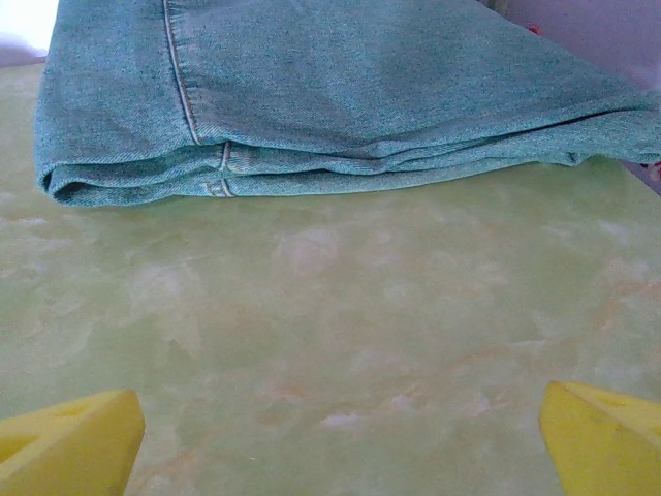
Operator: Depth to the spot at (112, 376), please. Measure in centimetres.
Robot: 16.4
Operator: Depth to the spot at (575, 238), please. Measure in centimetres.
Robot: 20.8
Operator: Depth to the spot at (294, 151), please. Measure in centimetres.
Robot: 21.4
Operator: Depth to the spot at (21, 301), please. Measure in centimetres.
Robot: 18.8
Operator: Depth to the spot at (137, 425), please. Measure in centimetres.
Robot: 9.3
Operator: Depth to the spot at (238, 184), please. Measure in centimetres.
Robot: 21.7
